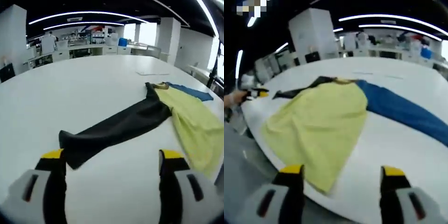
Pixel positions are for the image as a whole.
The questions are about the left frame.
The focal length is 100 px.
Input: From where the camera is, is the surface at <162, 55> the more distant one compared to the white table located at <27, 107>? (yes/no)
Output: Yes
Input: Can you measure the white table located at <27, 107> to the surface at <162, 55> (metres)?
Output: Around 4.073 metres, point to point.
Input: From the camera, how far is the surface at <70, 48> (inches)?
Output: Looks like 68.4 inches.
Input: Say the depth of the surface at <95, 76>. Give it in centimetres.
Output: Roughly 46.3 centimetres from the viewpoint.
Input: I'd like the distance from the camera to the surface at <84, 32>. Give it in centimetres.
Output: Roughly 423.6 centimetres.
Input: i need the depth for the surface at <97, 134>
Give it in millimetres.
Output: The depth is 216 millimetres.
